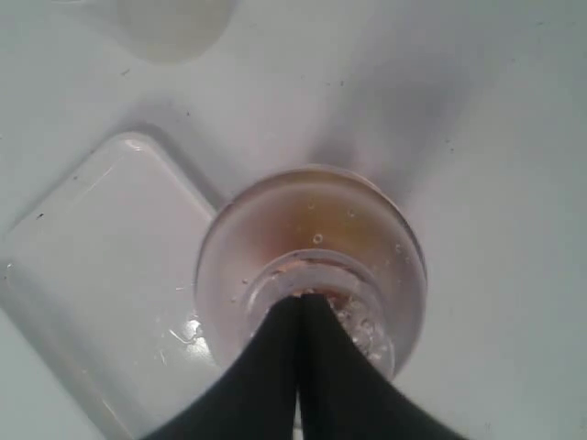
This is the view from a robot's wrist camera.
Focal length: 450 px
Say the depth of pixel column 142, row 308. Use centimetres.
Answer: It's 34.4 centimeters away.
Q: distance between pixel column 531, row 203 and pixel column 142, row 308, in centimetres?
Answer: About 28.8 centimeters.
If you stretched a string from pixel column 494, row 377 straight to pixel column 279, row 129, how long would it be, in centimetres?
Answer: My estimate is 22.8 centimeters.
